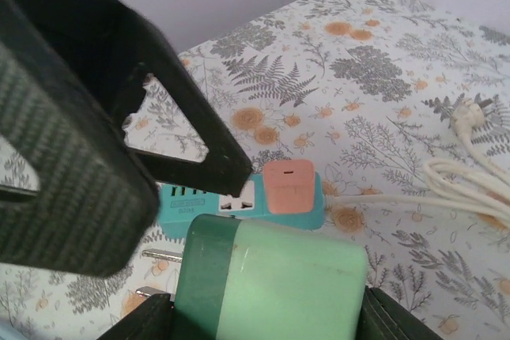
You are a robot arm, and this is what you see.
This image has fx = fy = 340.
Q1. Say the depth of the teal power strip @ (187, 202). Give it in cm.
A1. about 32.6 cm

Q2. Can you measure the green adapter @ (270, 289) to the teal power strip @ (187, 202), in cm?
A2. about 25.8 cm

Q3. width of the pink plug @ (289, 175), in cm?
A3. about 4.1 cm

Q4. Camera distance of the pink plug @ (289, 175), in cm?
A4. about 27.8 cm

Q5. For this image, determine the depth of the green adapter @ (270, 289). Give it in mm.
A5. about 78 mm

